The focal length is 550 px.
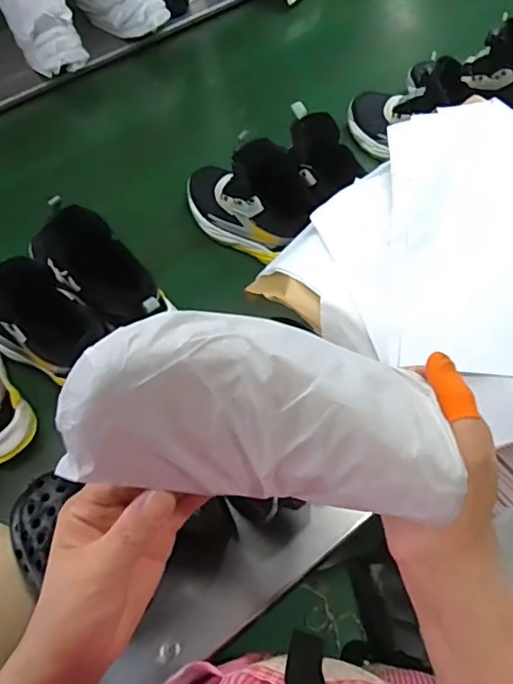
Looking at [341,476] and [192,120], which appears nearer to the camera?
[341,476]

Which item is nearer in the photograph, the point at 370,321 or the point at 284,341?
the point at 284,341

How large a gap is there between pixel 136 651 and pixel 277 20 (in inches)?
49.57

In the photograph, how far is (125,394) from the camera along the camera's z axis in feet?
0.75

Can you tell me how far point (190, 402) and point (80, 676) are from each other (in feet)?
0.58

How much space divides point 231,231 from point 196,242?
111 millimetres

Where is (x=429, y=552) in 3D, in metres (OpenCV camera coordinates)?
(0.092, 0.111, 0.288)

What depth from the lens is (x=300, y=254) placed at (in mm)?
587

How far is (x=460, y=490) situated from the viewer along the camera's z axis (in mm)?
257

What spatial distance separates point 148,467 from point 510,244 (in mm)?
435

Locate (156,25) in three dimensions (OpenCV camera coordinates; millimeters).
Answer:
(-193, -619, 1057)

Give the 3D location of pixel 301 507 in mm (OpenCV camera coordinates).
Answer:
(54, 196, 654)

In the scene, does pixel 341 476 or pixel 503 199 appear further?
pixel 503 199

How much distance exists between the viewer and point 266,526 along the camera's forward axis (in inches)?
25.71

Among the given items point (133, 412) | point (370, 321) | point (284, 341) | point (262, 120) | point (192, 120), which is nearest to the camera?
point (133, 412)

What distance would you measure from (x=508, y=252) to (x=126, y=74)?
906 millimetres

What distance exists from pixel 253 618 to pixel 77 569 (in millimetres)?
376

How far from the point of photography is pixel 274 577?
63.2 cm

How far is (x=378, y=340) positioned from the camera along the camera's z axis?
1.637 ft

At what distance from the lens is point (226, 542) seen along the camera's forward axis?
0.64 metres

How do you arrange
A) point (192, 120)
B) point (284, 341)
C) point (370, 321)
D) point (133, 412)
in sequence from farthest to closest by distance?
point (192, 120) > point (370, 321) > point (284, 341) > point (133, 412)

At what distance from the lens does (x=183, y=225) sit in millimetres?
922

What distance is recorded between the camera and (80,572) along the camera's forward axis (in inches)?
11.80
